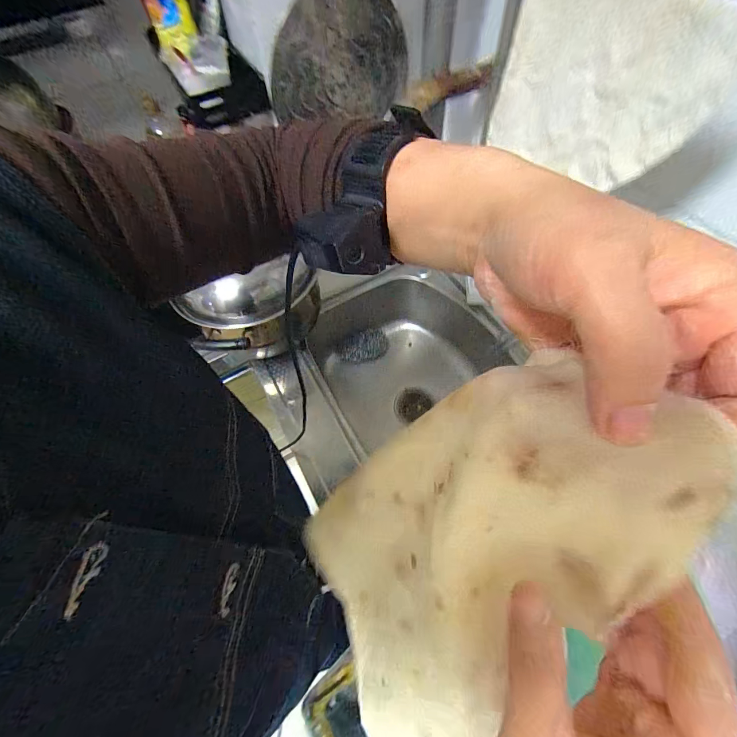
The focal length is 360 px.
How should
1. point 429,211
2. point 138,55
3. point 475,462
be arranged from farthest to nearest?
point 138,55
point 429,211
point 475,462

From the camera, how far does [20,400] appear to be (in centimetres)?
24.8

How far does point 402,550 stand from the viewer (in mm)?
198

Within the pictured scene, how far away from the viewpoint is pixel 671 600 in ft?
0.432

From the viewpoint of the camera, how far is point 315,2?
1.873 feet

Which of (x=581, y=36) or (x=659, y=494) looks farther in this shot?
(x=581, y=36)

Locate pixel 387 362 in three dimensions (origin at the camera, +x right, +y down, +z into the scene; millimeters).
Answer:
(49, -15, 915)

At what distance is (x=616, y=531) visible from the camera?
13.5 cm

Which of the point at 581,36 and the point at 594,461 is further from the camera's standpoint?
the point at 581,36

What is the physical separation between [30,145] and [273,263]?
443 millimetres

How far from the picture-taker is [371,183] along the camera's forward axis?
0.203 metres

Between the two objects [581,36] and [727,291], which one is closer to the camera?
[727,291]

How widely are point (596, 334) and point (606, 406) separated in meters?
0.022

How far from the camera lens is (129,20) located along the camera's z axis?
715 mm

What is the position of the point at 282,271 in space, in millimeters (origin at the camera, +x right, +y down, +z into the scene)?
(-151, -171, 629)

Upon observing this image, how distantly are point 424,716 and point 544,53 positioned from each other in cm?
57.6

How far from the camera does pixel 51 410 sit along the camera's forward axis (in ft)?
0.847

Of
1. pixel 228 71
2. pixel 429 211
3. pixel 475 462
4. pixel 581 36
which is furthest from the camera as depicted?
pixel 228 71

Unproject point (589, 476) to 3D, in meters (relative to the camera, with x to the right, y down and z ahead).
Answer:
(0.075, 0.037, 0.121)

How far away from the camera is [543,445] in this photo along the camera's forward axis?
0.415 ft

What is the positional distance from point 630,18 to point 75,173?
0.465 metres

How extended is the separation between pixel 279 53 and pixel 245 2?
0.086 metres

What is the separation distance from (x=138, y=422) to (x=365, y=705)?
250 mm
